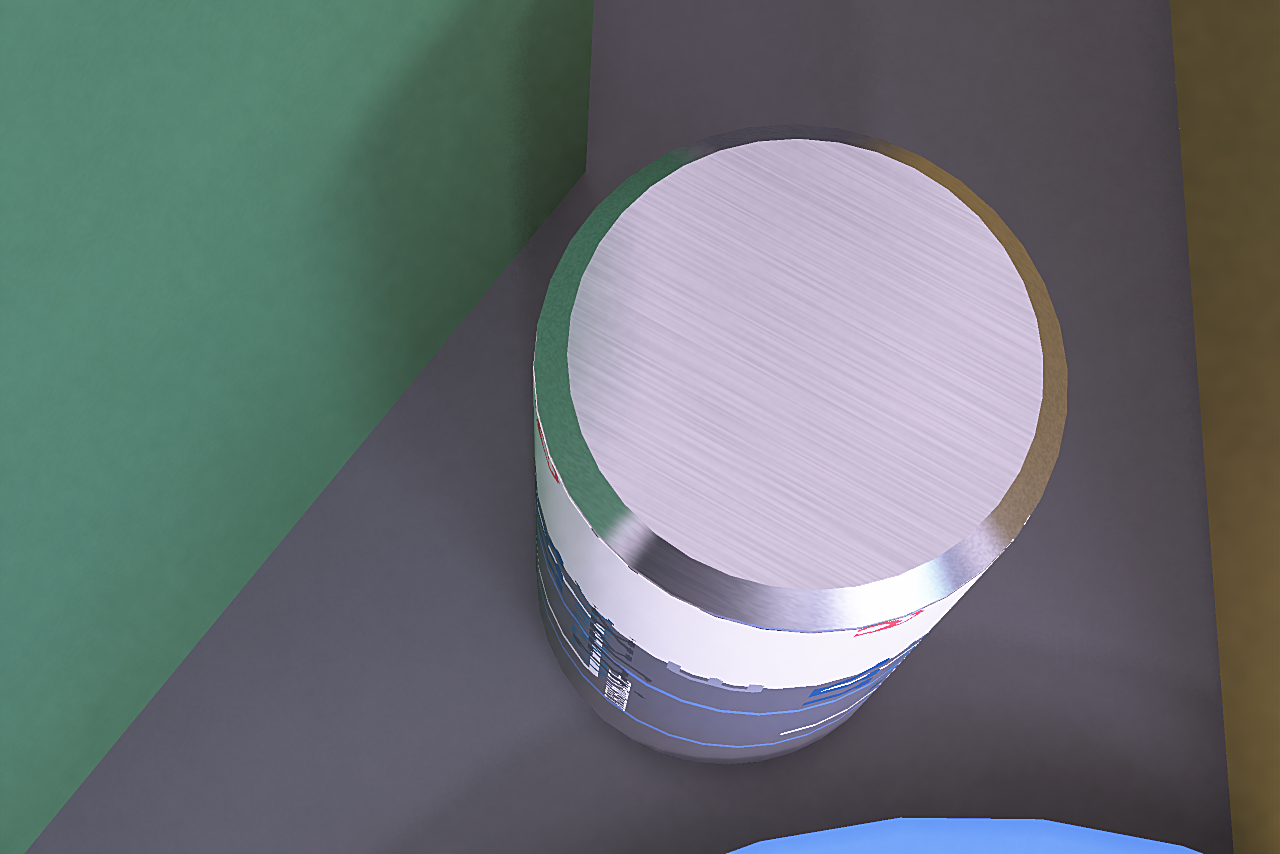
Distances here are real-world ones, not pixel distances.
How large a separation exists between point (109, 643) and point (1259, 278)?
0.202 meters

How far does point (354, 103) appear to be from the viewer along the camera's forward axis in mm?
254

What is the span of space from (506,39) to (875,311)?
8.3cm

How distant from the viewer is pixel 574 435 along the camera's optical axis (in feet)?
0.764

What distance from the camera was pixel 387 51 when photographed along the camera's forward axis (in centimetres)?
25.3

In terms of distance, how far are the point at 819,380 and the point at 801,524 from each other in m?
0.018

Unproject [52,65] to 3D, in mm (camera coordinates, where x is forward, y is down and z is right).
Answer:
(184, -34, -55)

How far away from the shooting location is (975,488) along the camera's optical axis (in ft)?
0.762

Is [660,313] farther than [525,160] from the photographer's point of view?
No

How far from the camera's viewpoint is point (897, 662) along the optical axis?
11.26 inches

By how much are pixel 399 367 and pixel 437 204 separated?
47 millimetres

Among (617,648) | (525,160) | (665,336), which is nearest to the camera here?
(665,336)

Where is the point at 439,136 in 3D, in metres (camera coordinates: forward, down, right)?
(0.291, -0.043, -0.030)

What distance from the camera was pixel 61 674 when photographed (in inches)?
11.52

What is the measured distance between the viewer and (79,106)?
193 mm

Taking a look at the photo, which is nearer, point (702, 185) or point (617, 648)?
point (702, 185)

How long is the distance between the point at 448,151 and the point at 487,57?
1.8 centimetres

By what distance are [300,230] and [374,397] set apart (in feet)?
0.274

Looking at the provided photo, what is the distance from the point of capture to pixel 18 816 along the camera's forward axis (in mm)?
317

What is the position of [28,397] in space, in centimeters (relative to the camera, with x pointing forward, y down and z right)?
(22.4, -0.3, -7.0)

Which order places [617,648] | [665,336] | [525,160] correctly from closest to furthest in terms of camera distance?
[665,336] < [617,648] < [525,160]

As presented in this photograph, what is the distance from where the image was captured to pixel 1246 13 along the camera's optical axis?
0.348 metres

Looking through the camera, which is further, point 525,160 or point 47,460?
point 525,160
